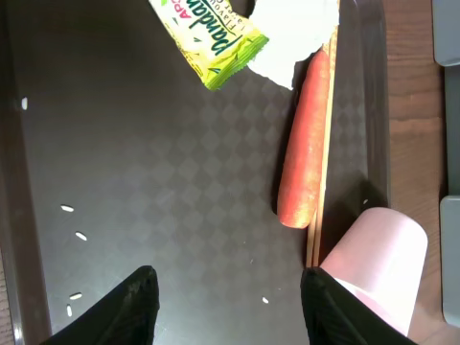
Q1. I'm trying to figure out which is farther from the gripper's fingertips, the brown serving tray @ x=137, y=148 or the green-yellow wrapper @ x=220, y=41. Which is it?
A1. green-yellow wrapper

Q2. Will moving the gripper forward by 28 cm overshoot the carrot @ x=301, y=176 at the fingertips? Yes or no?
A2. Yes.

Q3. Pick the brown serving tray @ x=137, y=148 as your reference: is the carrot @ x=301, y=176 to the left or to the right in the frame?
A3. right

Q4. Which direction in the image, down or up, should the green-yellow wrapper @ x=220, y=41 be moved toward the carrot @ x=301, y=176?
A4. down

